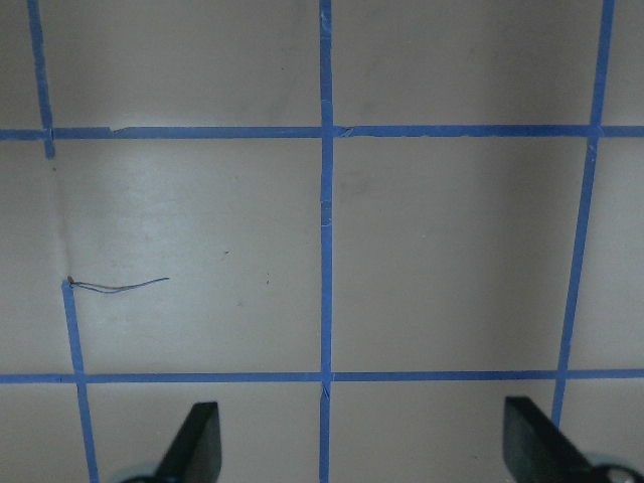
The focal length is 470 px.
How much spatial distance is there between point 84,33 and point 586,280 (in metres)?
0.506

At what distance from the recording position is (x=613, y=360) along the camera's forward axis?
47.2cm

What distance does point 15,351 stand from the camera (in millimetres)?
461

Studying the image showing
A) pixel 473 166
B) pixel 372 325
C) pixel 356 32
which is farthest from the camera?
pixel 372 325

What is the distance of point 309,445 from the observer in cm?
49.1

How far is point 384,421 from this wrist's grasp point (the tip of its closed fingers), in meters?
0.353

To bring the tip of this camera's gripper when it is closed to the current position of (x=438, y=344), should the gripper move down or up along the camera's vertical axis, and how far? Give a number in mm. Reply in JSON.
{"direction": "down", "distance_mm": 45}

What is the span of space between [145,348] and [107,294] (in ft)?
0.213

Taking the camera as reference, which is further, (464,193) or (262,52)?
(464,193)

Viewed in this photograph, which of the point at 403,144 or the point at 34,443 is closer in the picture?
the point at 403,144

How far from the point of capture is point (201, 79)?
0.403 m

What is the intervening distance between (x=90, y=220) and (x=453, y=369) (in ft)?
1.242

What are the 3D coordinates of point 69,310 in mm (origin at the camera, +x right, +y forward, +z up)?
(-245, 451, -66)

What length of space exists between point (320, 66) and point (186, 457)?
0.354 m

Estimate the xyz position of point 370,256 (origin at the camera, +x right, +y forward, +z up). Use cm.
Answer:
(4.4, 44.3, -1.4)

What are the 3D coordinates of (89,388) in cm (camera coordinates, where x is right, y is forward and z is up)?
(-23.7, 47.2, -14.9)

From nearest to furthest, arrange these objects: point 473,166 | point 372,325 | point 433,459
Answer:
point 473,166 < point 372,325 < point 433,459

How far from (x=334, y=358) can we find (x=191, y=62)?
30.4 cm

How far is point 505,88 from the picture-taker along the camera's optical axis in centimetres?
40.8

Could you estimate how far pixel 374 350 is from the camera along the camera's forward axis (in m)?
0.466

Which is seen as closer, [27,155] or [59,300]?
[27,155]

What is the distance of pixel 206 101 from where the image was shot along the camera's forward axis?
40.8 cm

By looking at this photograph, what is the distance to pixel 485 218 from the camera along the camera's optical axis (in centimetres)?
43.6

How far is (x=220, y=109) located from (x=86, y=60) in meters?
0.120

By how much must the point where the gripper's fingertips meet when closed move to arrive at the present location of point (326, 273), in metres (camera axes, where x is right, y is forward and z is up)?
(-0.010, 0.286, 0.027)

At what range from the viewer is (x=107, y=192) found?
0.425 m

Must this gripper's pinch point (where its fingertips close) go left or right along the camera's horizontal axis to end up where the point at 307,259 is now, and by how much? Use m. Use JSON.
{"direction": "left", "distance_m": 0.028}
